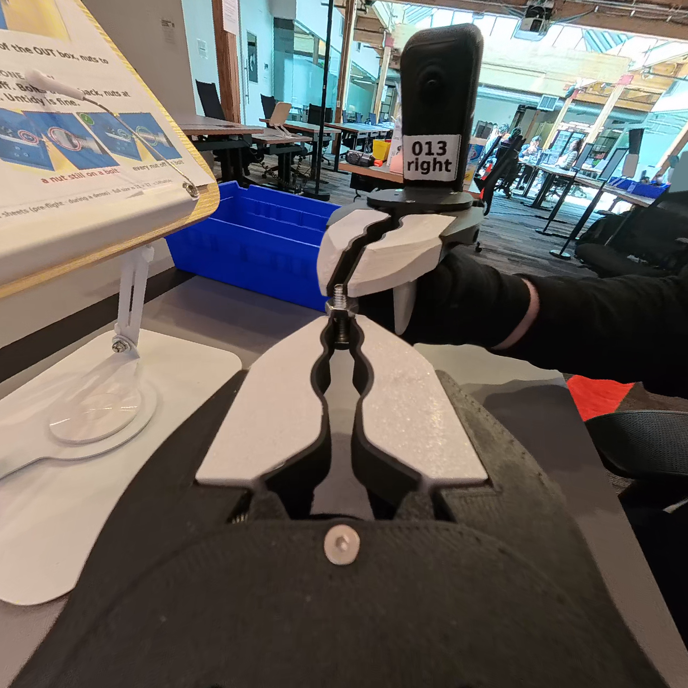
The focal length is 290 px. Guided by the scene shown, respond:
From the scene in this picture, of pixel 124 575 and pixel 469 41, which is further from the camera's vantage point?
pixel 469 41

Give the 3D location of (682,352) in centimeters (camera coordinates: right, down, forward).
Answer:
(32.0, 0.8, 27.3)

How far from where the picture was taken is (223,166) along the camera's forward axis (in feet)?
9.022

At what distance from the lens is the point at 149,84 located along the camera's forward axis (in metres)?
4.887

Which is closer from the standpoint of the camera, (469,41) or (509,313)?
(469,41)

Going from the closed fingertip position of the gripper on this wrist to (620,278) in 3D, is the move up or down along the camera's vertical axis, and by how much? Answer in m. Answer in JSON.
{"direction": "up", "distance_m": 0.056}

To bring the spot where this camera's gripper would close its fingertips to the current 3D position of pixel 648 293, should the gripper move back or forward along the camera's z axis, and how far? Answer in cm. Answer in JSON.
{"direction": "forward", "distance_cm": 13.6}

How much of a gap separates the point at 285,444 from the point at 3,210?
18.3 centimetres

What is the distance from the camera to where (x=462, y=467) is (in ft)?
0.214

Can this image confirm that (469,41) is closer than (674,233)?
Yes

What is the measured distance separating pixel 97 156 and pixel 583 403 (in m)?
1.650

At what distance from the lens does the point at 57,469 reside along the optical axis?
0.701 feet

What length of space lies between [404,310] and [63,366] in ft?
1.107

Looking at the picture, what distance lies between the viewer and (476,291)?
23.4 centimetres

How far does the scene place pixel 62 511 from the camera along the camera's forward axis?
19.5 centimetres

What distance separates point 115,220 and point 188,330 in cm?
21.7

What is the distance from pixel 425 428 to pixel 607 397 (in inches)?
62.65

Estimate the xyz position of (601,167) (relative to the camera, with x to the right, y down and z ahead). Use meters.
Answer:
(4.064, -2.786, 4.556)

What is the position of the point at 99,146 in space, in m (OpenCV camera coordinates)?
(-0.161, -0.130, 0.190)

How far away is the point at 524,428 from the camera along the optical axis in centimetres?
31.7

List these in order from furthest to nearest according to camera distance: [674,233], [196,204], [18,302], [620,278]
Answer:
[674,233] → [18,302] → [620,278] → [196,204]

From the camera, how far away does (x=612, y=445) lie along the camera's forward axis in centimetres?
32.0

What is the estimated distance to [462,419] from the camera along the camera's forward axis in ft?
0.252

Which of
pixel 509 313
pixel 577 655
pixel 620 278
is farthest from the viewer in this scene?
pixel 620 278

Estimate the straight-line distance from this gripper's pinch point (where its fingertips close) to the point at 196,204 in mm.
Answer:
172

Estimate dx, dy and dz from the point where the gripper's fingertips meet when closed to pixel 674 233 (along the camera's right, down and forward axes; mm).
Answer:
(2415, -795, 1968)

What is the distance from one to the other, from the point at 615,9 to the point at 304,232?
824.4 cm
